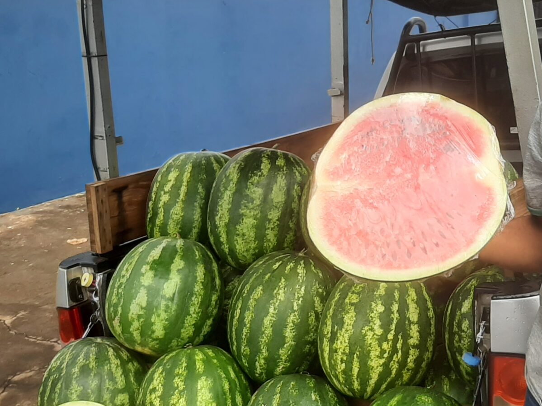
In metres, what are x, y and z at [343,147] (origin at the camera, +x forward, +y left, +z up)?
(2.40, -0.22, 0.17)

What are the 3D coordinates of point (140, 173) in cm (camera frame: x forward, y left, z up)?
(339, 54, 12)

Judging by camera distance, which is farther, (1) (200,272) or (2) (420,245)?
(1) (200,272)

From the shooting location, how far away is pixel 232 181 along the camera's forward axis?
3.09 meters

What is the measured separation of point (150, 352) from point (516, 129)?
2.78 metres

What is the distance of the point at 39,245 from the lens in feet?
23.3

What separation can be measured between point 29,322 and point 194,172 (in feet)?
9.48

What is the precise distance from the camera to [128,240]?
3337 mm

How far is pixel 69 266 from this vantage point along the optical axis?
3.05m

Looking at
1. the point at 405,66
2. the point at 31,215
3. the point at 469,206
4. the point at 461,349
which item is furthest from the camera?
the point at 31,215

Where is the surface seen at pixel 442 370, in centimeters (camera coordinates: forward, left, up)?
(271, -60, -59)

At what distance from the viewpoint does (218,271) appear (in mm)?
3036

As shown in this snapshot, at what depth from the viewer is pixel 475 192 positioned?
2.12 metres

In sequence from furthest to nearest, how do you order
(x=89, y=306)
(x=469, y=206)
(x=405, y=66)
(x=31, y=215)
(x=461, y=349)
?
(x=31, y=215) → (x=405, y=66) → (x=89, y=306) → (x=461, y=349) → (x=469, y=206)

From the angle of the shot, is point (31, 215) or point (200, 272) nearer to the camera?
point (200, 272)

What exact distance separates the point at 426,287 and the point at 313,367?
50 centimetres

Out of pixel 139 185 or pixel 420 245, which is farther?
pixel 139 185

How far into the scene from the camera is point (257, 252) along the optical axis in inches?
120

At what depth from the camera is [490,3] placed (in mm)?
6097

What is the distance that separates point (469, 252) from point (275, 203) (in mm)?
1164

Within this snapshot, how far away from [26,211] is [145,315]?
5.60 m

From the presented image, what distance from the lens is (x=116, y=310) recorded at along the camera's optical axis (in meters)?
2.89

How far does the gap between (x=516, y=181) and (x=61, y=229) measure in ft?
18.6
